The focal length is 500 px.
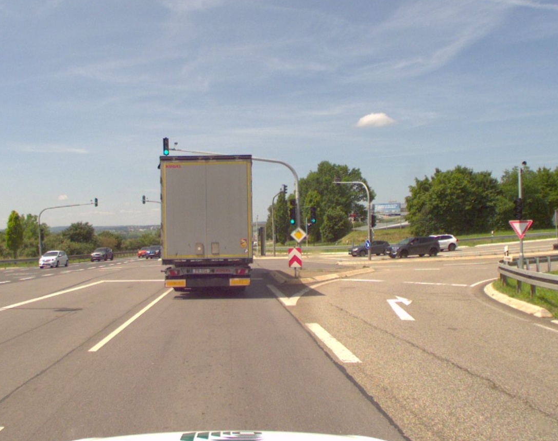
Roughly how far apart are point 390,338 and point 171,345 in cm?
347

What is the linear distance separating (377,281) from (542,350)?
1286 cm

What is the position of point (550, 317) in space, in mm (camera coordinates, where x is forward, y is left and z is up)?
(10607, -5259, -1909)

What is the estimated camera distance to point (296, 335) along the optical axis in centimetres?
821

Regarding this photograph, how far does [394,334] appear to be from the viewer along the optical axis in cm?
863

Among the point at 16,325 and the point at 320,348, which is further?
the point at 16,325

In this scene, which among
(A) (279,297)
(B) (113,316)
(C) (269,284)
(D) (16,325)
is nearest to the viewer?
(D) (16,325)

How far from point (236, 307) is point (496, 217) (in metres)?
65.4

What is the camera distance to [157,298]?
13774 millimetres

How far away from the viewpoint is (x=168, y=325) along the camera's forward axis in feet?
30.1

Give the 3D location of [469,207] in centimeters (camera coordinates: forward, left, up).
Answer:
(6805, -2371, 148)

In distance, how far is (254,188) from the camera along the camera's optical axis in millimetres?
13494

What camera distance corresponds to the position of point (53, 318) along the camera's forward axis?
9958mm

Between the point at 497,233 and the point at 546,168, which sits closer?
the point at 497,233

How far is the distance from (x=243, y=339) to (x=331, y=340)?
1.36 m

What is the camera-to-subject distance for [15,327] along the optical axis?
8787mm

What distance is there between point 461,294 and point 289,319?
767 centimetres

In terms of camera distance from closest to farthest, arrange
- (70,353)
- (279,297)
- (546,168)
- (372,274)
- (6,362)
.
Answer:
(6,362), (70,353), (279,297), (372,274), (546,168)

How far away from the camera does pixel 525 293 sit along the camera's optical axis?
13.3m

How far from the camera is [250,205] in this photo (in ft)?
44.6

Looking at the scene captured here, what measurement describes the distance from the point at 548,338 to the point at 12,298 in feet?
42.9

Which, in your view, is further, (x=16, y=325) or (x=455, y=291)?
(x=455, y=291)

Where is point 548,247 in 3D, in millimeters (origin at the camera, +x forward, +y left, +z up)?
(47534, -23243, -2405)
